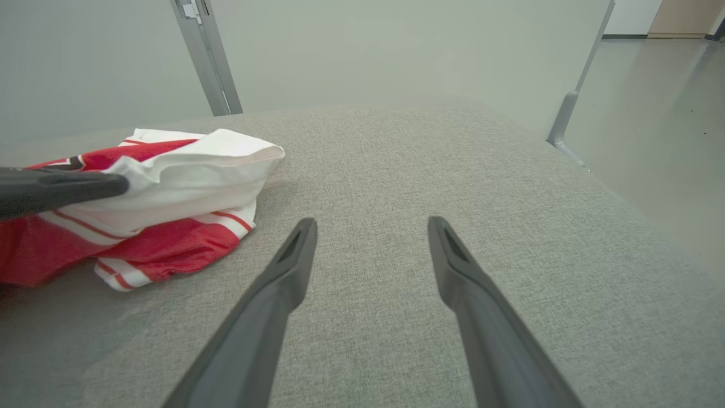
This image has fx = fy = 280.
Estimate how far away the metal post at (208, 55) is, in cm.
60.1
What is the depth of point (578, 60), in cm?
76.6
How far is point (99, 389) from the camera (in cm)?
14.1
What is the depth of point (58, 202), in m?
0.13
